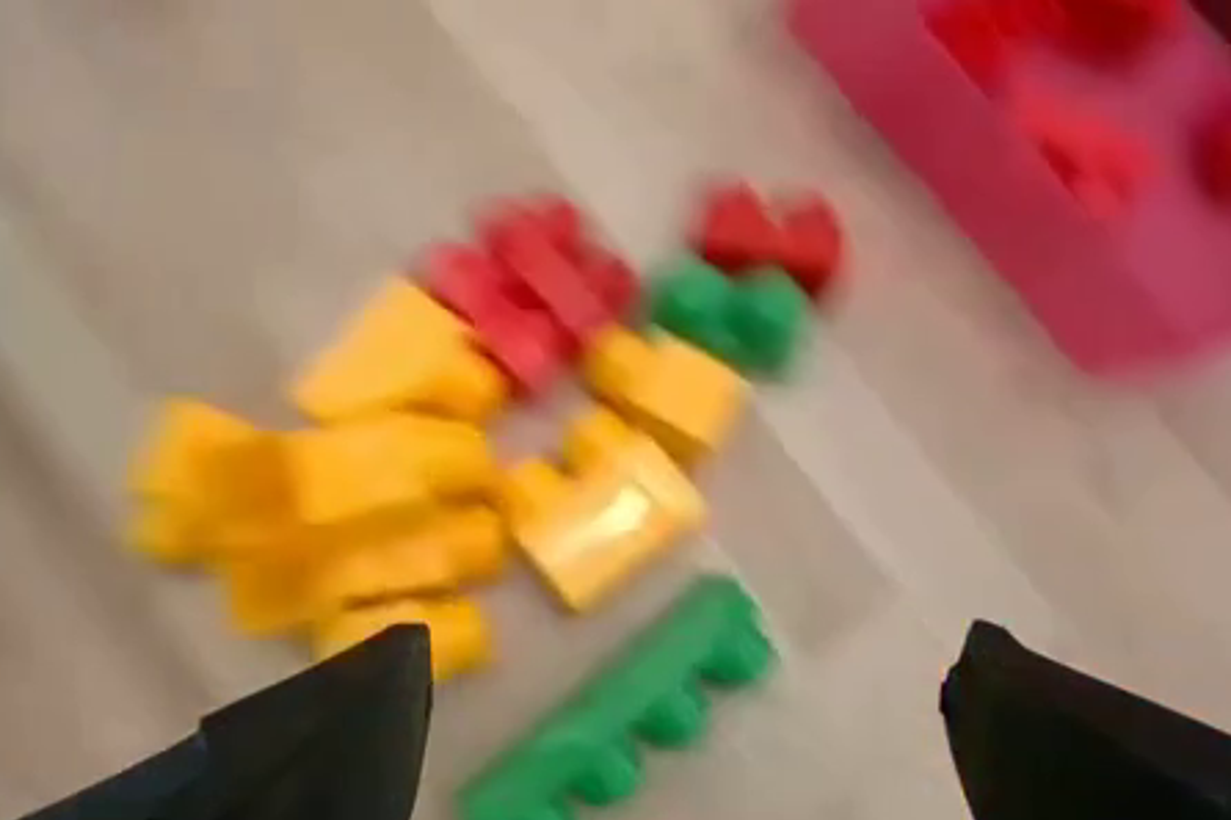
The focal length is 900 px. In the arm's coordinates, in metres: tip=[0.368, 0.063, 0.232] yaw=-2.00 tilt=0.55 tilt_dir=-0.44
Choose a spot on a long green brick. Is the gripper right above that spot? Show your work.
Long green brick: pixel (608, 724)
Where the gripper would land: (636, 666)
Gap right in the image ≈ -0.009 m
Gap up in the image ≈ -0.021 m
Image right, in the arm's axes = (cos(yaw), sin(yaw)) = (cos(-2.00), sin(-2.00)) = (-0.416, -0.909)
Image up, in the arm's axes = (-sin(yaw), cos(yaw)) = (0.909, -0.416)
Move = gap right × image right + gap up × image up = -0.009 × (-0.416, -0.909) + (-0.021) × (0.909, -0.416) = (-0.015, 0.017) m
Target = tip + move = (0.368, 0.063) + (-0.015, 0.017) = (0.353, 0.080) m
Distance to move = √((-0.015)² + 0.017²) = 0.023 m
Lined up (within 0.02 m)? 0.023 ≥ 0.02, so no
